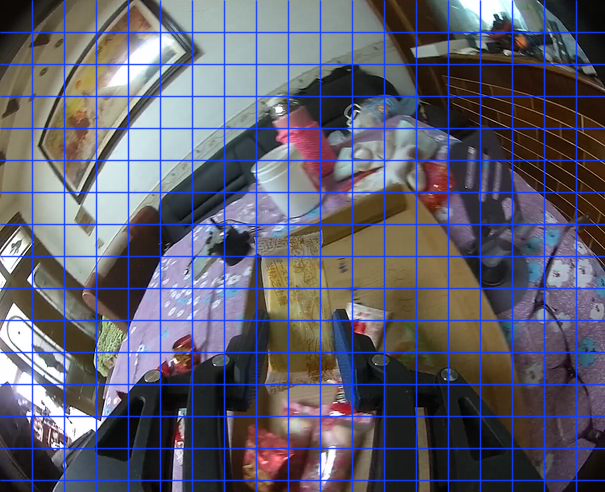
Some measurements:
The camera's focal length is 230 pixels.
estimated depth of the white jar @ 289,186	354 millimetres.
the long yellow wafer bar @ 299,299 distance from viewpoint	127 millimetres.
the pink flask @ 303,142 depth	391 millimetres.
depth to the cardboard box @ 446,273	176 millimetres.
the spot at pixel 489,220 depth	117 millimetres.
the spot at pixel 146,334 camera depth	429 millimetres.
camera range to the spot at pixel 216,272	430 millimetres.
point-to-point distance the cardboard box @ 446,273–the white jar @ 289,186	261 millimetres.
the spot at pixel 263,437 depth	130 millimetres.
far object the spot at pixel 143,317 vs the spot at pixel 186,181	The spot at pixel 186,181.
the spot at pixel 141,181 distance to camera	1569 millimetres.
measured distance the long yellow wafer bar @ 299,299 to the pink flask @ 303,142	350 millimetres.
